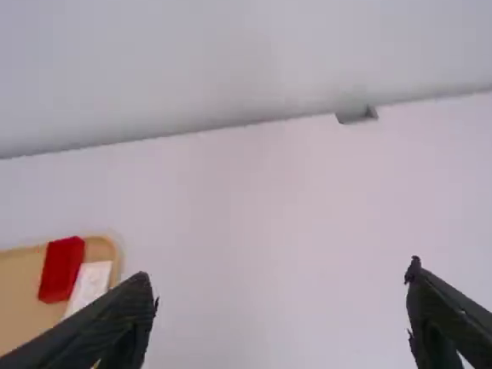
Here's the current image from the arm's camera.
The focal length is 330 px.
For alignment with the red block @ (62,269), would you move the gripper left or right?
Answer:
left
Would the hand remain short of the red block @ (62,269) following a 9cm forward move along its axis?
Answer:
Yes
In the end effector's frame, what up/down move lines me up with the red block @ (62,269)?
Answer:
17.8cm down
